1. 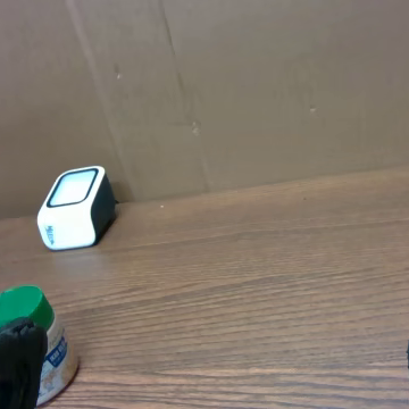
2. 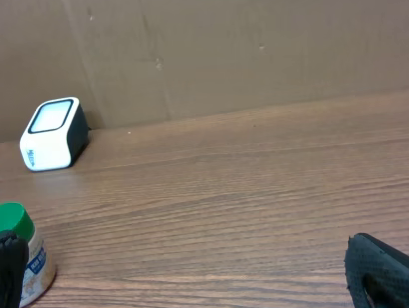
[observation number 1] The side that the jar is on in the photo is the left.
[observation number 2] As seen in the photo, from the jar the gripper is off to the right.
